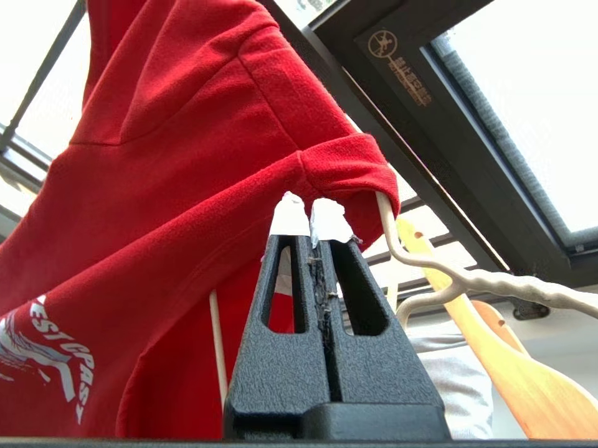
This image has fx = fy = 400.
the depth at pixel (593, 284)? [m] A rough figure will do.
Roughly 0.90 metres from the viewpoint.
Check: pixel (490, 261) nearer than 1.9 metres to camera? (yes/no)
yes
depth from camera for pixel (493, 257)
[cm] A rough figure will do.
89 centimetres, roughly.
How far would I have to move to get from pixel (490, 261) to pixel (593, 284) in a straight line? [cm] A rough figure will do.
Roughly 24 centimetres.
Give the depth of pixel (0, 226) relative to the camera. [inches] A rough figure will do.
40 inches.
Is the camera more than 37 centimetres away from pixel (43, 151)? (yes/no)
yes
